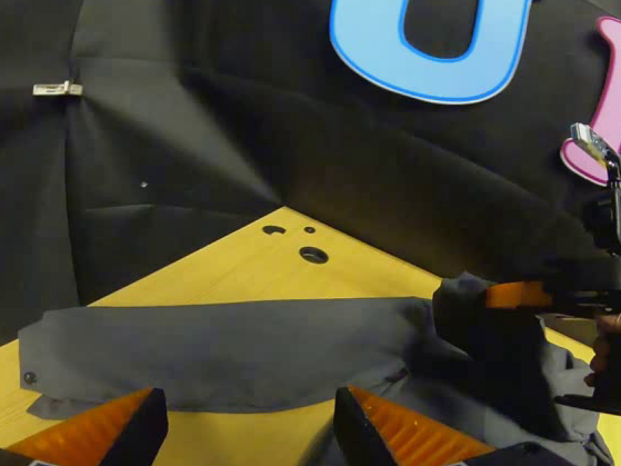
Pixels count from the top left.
the dark grey collared shirt located at <309, 360> ↔ the black cloth wall located at <233, 117> distance: 54.2 centimeters
the spot at pixel <217, 254> camera range: 56.8 centimeters
the black cloth wall located at <233, 117> camera range: 67.5 centimeters
real distance the spot at pixel <311, 216> to the spot at pixel <248, 380>: 47.6 centimeters
foreground pick, the spot at pixel <494, 455> vs the spot at pixel <531, 72>: The spot at pixel <494, 455>
the dark grey collared shirt located at <309, 360> observed depth: 39.5 centimeters
